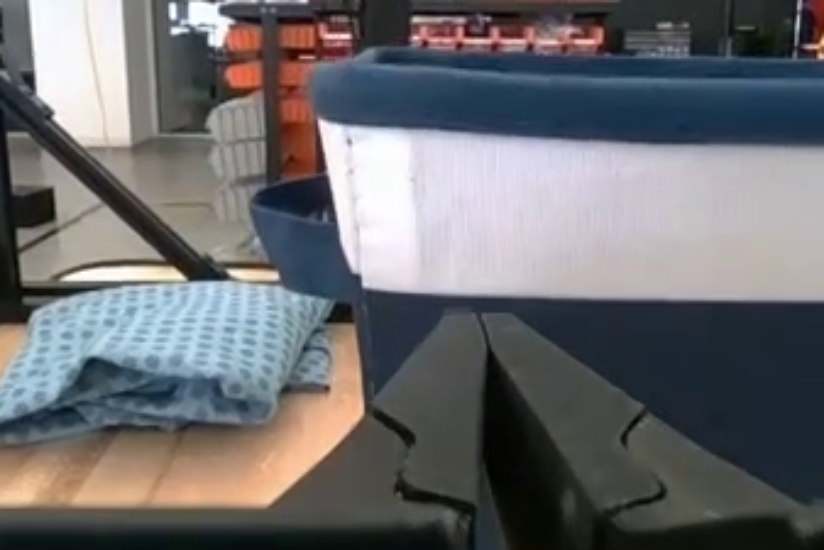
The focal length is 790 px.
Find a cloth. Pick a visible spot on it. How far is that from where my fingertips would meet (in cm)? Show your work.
Where the fingertips would meet: pixel (473, 343), depth ≈ 10.9 cm
Cloth: pixel (145, 355), depth ≈ 50.9 cm
Ahead = object depth − fingertip depth = 50.9 − 10.9 = 40.0 cm
Right of the fingertips ≈ -17.2 cm
Down from the fingertips ≈ 7.6 cm
Straight-line distance = √(ahead² + right² + down²) = √(40.0² + (-17.2)² + 7.6²) = 44.2 cm
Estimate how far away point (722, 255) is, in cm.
13.8
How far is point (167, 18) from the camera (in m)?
4.999
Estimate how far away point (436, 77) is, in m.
0.132
